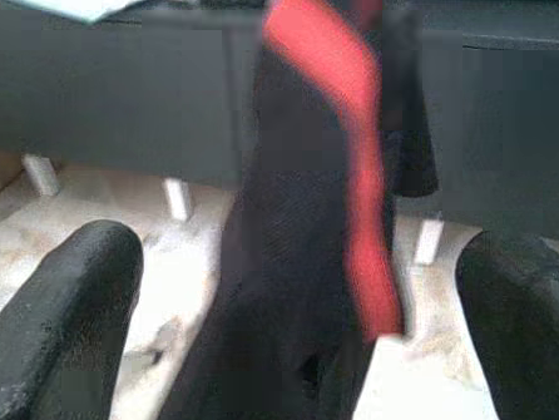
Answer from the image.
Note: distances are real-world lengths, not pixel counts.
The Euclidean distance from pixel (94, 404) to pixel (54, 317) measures 1.8 cm.
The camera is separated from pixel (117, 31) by 82.8 cm.
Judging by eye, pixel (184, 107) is 88.6 cm from the camera.
